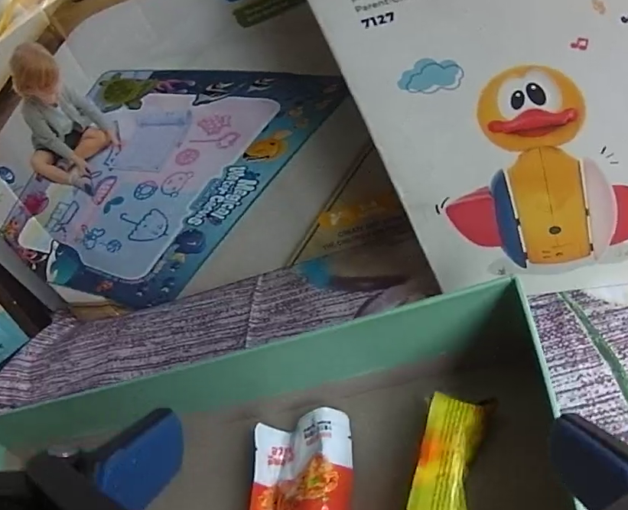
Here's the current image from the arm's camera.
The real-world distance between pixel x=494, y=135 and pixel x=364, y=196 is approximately 5.2 inches.
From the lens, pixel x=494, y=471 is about 8.9 inches away.
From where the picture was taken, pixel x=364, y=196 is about 13.6 inches away.
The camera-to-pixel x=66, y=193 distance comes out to 14.1 inches.
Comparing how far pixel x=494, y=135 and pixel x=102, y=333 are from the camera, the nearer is pixel x=494, y=135.
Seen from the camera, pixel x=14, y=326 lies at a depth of 17.9 inches.
